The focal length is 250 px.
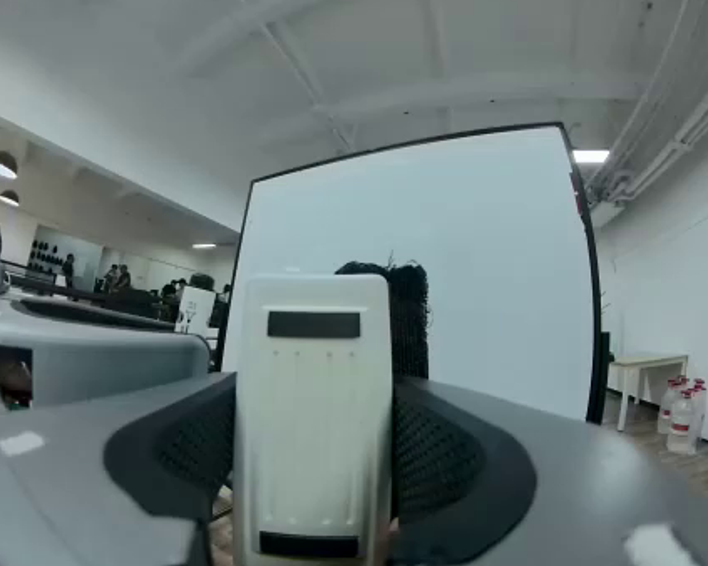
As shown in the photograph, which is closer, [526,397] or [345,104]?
[526,397]

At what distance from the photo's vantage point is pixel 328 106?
2.674 metres

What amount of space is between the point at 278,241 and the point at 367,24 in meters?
2.486

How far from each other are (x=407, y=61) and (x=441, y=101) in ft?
2.104

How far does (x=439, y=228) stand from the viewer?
2.441ft

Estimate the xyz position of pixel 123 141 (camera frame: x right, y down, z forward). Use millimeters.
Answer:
(-3291, -1996, 2379)

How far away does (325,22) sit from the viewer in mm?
1695

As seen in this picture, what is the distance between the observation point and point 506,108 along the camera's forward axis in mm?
2518

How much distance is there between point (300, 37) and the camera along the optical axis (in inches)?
71.67

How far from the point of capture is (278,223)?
1.009 m

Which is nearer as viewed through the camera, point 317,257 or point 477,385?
point 477,385

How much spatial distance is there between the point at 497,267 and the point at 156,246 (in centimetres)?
716.0

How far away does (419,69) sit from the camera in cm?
222.2

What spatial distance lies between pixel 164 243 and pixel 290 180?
6.309m

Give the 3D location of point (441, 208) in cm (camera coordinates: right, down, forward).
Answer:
(27.2, -22.3, 74.9)

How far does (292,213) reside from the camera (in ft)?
3.236

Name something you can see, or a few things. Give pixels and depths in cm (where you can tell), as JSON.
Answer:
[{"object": "whiteboard", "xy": [439, 280], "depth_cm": 72.6}, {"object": "white eraser", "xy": [313, 439]}]

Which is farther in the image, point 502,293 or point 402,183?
point 402,183
